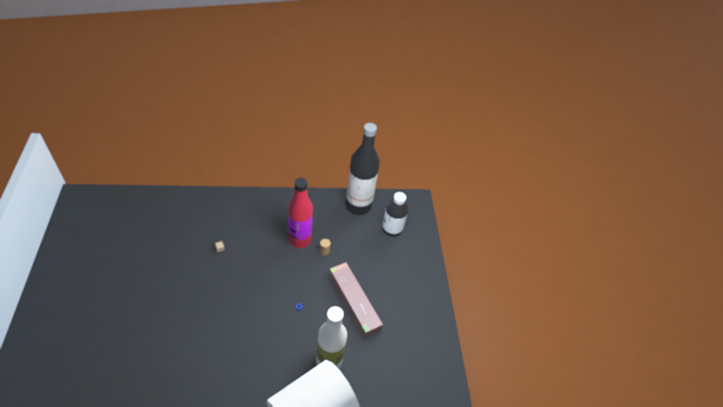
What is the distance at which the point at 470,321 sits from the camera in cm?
207.2

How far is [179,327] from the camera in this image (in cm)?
121.5

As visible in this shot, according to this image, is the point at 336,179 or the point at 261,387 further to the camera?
the point at 336,179

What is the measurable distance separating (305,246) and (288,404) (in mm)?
737

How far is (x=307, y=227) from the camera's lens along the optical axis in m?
1.326

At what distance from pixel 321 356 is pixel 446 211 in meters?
1.403

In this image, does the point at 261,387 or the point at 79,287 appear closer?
the point at 261,387

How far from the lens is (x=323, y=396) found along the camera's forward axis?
2.217ft

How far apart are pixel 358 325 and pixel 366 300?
64 mm

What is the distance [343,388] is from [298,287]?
642 mm

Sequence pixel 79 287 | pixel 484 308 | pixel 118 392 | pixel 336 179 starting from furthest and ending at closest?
pixel 336 179 → pixel 484 308 → pixel 79 287 → pixel 118 392

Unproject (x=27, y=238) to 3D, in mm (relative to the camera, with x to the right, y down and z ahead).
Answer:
(-801, 84, 1255)

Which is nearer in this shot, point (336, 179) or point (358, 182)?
point (358, 182)

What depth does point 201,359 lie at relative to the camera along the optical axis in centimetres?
117.3

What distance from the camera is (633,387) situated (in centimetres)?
196.9

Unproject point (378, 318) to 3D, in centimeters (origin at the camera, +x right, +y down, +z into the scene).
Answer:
(3.9, 27.3, 124.0)

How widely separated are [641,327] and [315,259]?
1517 mm

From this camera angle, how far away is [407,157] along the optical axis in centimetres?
260.4

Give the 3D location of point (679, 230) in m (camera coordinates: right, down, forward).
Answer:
(1.513, 0.128, 2.485)

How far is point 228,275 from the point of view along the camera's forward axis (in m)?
1.313

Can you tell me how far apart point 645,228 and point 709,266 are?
304 mm

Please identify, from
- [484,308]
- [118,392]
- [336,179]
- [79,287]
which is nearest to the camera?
[118,392]

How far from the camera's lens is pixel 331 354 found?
3.612ft
